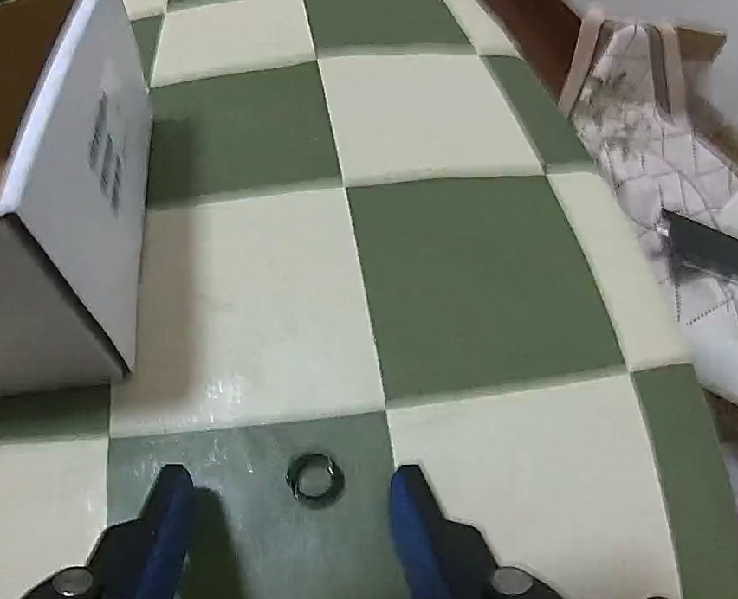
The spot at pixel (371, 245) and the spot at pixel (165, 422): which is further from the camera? the spot at pixel (371, 245)
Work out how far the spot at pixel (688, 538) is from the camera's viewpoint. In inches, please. 5 in
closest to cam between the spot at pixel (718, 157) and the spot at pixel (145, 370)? the spot at pixel (145, 370)
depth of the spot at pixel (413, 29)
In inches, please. 9 in
